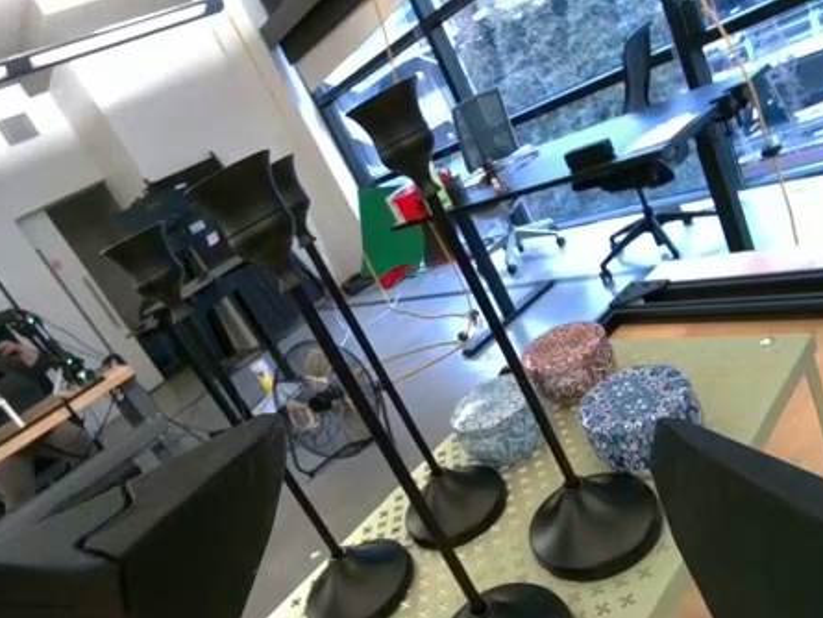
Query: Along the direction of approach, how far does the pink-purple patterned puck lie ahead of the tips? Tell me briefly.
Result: Approximately 11.3 in.
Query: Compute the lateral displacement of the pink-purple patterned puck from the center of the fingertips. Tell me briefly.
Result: For the pink-purple patterned puck: 3.9 in right.
